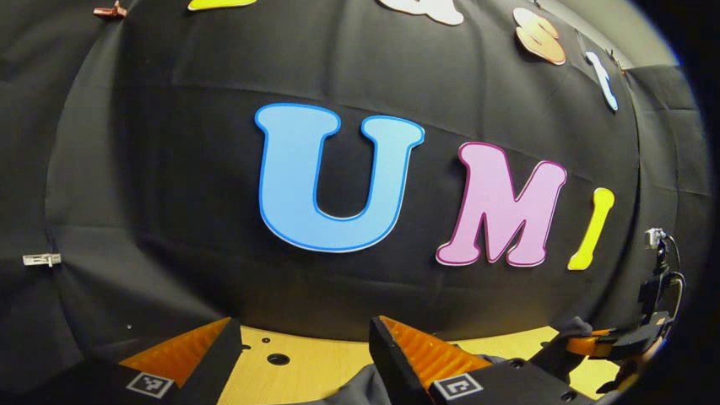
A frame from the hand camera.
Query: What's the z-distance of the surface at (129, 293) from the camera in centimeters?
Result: Approximately 43.7 centimeters.
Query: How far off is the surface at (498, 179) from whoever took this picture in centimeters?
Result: Approximately 55.8 centimeters.
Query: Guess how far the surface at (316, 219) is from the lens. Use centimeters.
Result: Approximately 52.1 centimeters.
